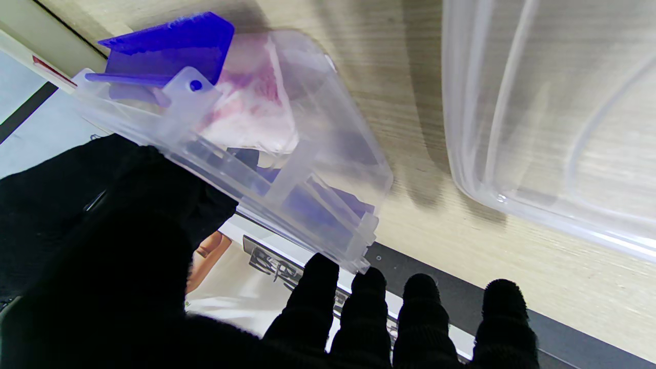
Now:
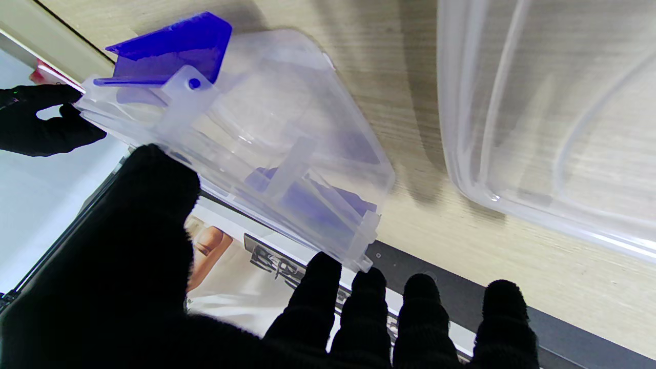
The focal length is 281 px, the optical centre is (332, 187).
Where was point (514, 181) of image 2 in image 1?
[517, 180]
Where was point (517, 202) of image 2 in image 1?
[524, 202]
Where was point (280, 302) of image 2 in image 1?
[278, 304]
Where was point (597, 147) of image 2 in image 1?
[610, 144]
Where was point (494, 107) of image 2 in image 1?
[502, 102]
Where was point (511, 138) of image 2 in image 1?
[518, 135]
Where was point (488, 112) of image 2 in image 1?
[494, 107]
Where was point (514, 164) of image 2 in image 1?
[521, 163]
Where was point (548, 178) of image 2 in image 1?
[557, 177]
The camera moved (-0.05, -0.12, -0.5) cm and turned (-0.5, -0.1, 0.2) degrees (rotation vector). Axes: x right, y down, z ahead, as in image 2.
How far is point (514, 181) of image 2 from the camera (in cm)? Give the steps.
In image 1: (517, 180)
Lens distortion: small
Without the rotation = (517, 180) rotated by (0.5, 0.1, -0.2) degrees = (518, 177)
Disparity in x = 518 - 514 = 4 px, too small to triangulate
Estimated depth ≈ 11.9 cm
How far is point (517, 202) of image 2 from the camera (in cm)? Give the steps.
In image 1: (524, 202)
Lens distortion: small
Without the rotation = (524, 202) rotated by (0.5, 0.1, -0.2) degrees = (525, 199)
Disparity in x = 525 - 517 = 8 px, too small to triangulate
Estimated depth ≈ 12.9 cm
